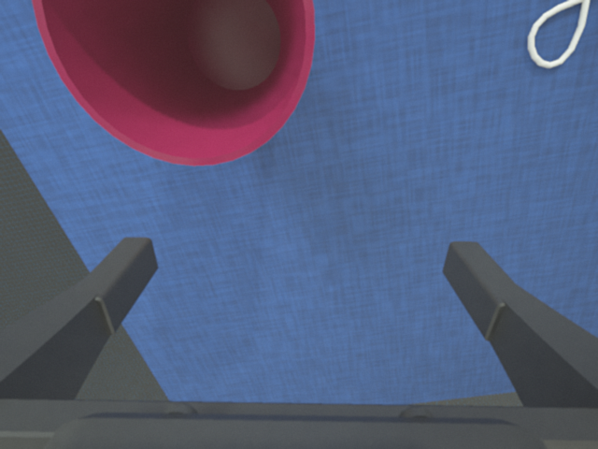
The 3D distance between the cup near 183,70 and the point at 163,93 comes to 3.7 centimeters.
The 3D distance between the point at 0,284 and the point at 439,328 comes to 161.9 centimeters.
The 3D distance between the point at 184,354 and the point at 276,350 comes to 9.7 centimeters.
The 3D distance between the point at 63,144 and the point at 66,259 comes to 121.5 centimeters.
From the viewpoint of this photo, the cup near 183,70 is 19.0 centimeters away.
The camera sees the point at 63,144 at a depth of 23.6 centimeters.
